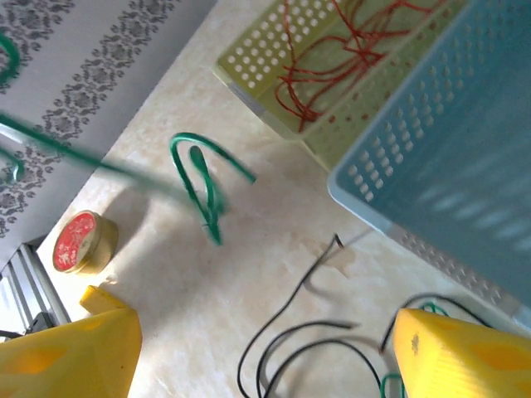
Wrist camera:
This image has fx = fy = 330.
Keeping the gripper fixed, to line up with it the blue basket at (x=436, y=173) would have to be pushed in this view to the left.
The translation of the blue basket at (x=436, y=173) that puts it where the pale green basket at (x=250, y=66) is, in camera coordinates, is 0.176m to the left, 0.157m up and 0.143m forward.
